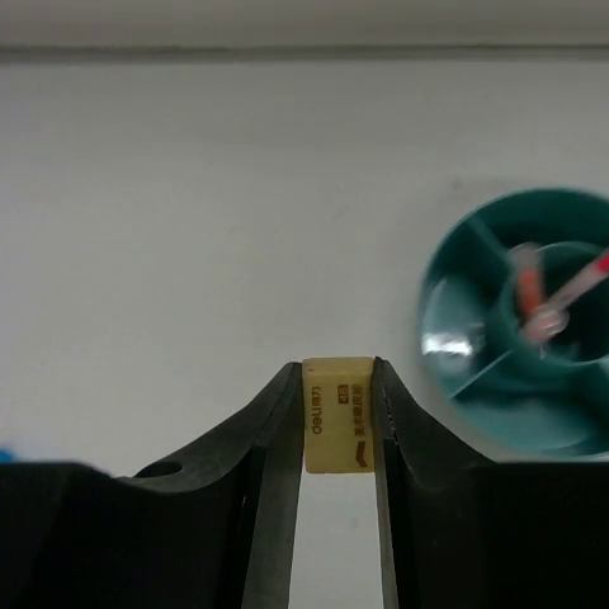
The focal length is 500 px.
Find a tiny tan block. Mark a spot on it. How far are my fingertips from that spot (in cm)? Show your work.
Where the fingertips would meet: at (340, 373), depth ≈ 14.9 cm
Tiny tan block: at (340, 419), depth ≈ 13.8 cm
Ahead = object depth − fingertip depth = 13.8 − 14.9 = -1.1 cm
Right of the fingertips ≈ 0.0 cm
Down from the fingertips ≈ 1.1 cm
Total distance = √(ahead² + right² + down²) = √((-1.1)² + 0.0² + 1.1²) = 1.6 cm
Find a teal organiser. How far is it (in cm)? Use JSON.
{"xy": [547, 425], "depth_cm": 29.1}
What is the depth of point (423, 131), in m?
0.412
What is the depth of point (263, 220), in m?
0.407
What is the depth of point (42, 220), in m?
0.433
